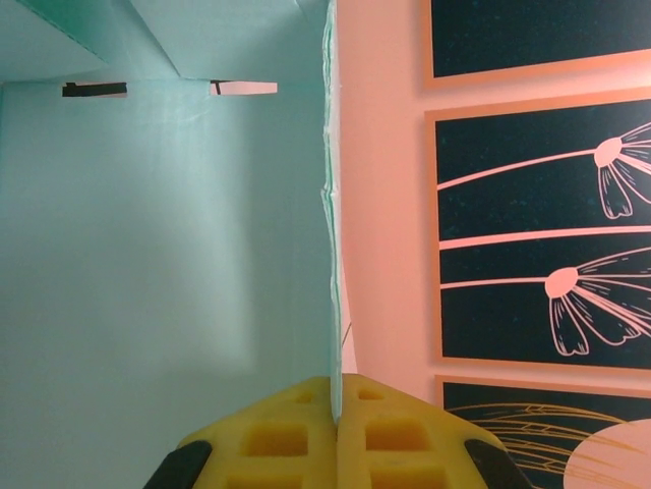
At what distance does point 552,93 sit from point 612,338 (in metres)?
0.294

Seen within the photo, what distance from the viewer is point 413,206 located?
0.468m

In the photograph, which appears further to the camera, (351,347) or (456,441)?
(351,347)

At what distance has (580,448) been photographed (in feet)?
1.779

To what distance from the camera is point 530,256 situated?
0.457 meters

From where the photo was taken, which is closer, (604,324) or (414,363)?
(604,324)

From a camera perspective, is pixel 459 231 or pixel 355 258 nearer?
pixel 459 231

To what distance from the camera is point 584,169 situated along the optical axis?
0.407m

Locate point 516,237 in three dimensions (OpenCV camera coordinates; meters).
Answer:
(0.216, -0.012, 0.453)

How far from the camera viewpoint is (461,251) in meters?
0.476

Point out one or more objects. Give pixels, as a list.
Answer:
- upright panel (164,225)

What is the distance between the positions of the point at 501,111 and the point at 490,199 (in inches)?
3.64

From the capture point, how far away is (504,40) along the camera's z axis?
38.2 centimetres

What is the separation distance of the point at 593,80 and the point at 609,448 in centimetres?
46.8

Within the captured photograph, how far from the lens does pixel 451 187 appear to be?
0.450 m

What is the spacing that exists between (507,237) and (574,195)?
79 mm

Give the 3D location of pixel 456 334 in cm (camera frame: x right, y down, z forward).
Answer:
(17.1, 11.2, 52.3)

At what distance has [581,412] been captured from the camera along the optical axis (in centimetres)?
51.9
